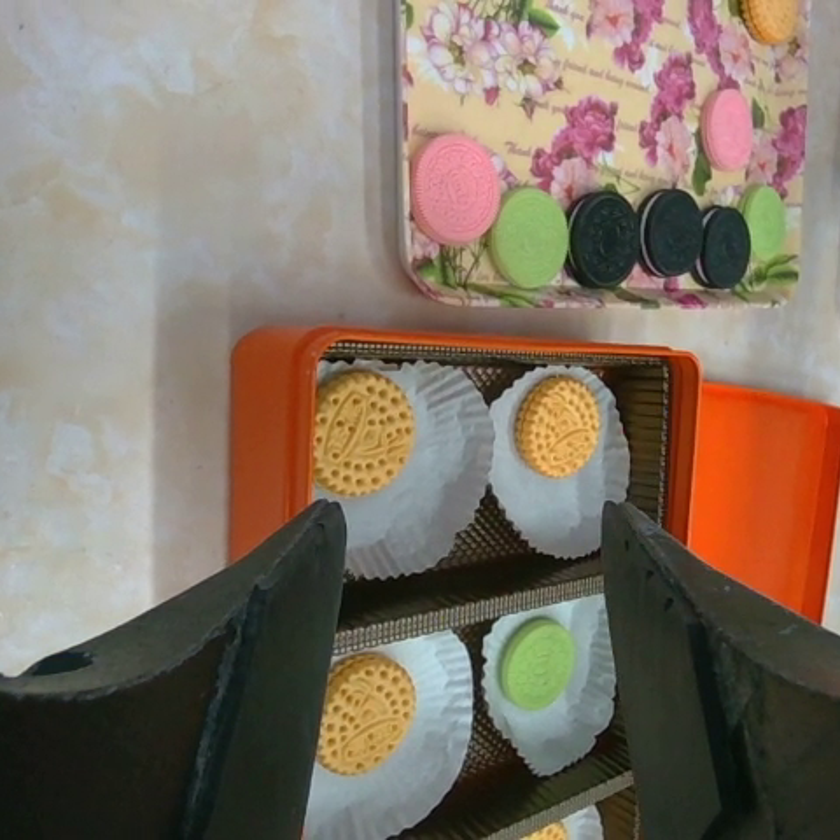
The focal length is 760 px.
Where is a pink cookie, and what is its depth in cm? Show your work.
Position in the image: (455, 182)
Edges: (455, 135), (455, 245)
Size in the image = 245 - 135 = 110 px
Physical size: about 4.5 cm
Depth = focal length * physical size / size in the image = 760 * 4.5 / 110 = 31.1 cm
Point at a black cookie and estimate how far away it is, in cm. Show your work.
Position in the image: (599, 219)
Edges: (602, 288), (605, 192)
Size in the image = sqrt((605 - 602)^2 + (288 - 192)^2) = 96 px
Physical size: about 4.5 cm
Depth = focal length * physical size / size in the image = 760 * 4.5 / 96 = 35.6 cm
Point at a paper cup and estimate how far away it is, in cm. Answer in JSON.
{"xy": [405, 520], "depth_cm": 31.5}
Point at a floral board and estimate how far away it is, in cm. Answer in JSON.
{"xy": [569, 79], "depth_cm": 35.5}
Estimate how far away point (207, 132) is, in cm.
26.0
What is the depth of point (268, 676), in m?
0.093
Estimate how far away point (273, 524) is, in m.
0.244
